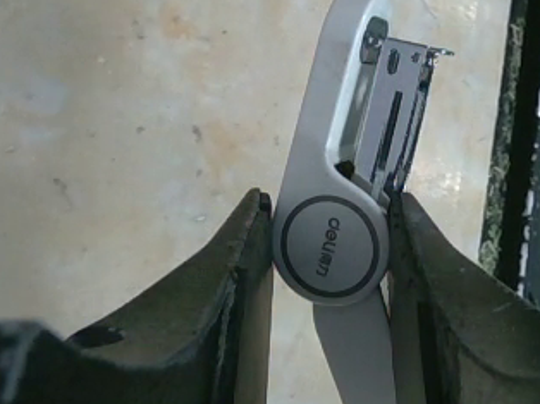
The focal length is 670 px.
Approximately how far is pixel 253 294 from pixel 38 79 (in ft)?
0.47

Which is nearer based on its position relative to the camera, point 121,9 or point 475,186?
point 121,9

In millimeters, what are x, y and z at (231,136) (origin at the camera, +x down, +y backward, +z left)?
(-25, -261, 15)

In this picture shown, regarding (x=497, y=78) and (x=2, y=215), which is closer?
(x=2, y=215)

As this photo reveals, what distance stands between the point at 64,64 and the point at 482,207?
240 millimetres

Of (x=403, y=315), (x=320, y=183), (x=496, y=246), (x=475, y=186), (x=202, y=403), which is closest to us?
(x=202, y=403)

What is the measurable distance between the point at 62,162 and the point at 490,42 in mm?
258

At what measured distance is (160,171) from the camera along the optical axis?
0.24 m

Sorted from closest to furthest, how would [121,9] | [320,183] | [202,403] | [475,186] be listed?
[202,403] → [320,183] → [121,9] → [475,186]

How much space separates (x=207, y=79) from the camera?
25.4 centimetres

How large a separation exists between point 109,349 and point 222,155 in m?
0.19

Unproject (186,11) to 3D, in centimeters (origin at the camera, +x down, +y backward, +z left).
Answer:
(-7.1, -24.7, 3.1)

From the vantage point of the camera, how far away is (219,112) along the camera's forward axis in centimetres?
25.8

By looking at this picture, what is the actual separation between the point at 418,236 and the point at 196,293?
0.04m

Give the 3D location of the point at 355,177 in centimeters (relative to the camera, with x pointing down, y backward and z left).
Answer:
(-0.5, -13.7, -1.8)

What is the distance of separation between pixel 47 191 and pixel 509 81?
0.28 meters

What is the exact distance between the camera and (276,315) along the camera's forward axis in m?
0.28

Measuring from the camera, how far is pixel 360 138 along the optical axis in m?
0.14

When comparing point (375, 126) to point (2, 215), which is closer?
point (375, 126)

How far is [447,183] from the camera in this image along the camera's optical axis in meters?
0.35

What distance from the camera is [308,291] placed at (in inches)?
5.48

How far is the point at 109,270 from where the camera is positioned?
232mm

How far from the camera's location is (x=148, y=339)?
76 millimetres
